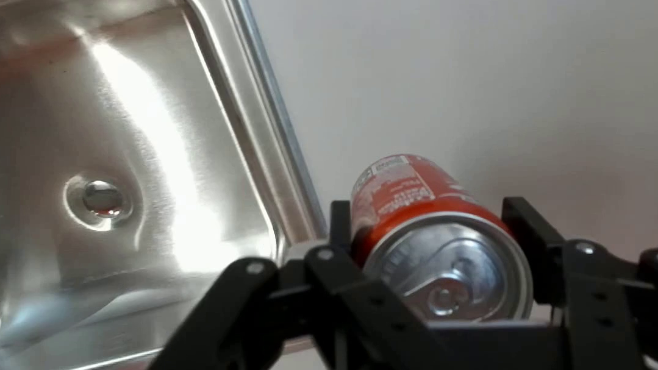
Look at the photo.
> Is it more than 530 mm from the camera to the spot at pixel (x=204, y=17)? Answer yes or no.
No
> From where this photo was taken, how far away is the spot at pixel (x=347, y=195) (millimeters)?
About 350 mm
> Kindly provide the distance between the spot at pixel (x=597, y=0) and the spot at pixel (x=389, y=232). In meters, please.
About 0.252 m
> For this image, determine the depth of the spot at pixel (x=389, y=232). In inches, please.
About 5.5 in
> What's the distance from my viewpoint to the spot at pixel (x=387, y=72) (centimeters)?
About 30.8 cm
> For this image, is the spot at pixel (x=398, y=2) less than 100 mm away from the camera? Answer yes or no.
No
